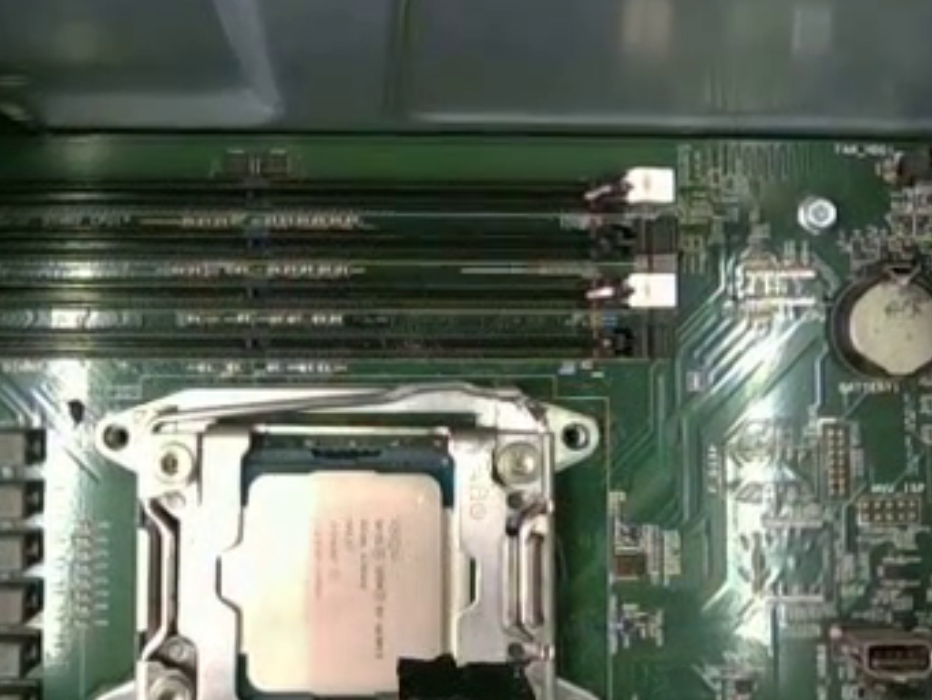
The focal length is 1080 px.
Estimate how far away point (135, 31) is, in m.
0.172
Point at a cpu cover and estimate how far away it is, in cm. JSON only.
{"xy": [343, 422], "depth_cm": 22.0}
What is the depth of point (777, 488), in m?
0.224
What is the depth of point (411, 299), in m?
0.221
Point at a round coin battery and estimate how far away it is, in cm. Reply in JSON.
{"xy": [884, 324], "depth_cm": 22.1}
